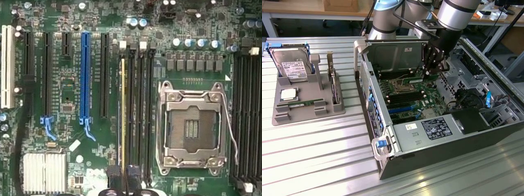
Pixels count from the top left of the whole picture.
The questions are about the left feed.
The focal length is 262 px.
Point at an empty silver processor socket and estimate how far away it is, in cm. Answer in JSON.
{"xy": [192, 126], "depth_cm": 28.1}
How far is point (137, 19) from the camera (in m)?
0.280
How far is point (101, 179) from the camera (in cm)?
28.6
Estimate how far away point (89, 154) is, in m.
0.285
